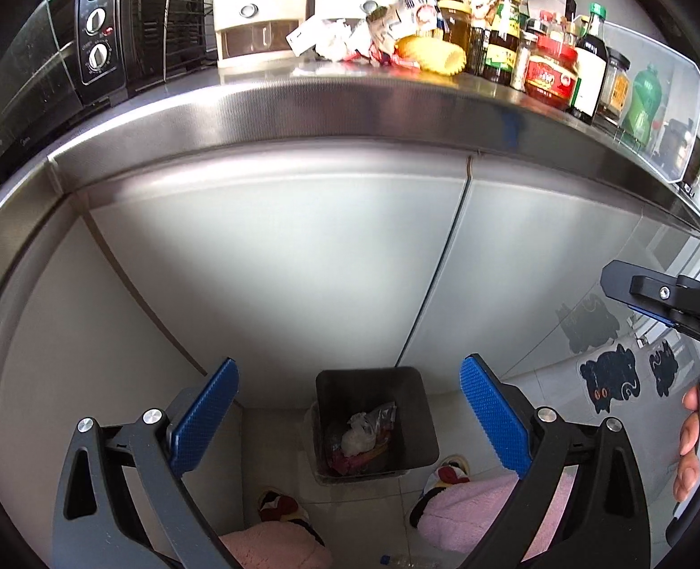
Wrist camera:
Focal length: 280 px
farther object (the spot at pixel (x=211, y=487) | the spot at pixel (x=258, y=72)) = spot at pixel (x=211, y=487)
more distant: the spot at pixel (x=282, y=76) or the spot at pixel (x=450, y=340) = spot at pixel (x=450, y=340)
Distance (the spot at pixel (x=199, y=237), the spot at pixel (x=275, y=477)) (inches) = 27
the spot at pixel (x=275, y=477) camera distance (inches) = 23
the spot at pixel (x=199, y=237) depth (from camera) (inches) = 9
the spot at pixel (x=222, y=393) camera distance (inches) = 3
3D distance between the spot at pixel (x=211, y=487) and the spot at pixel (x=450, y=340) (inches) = 21
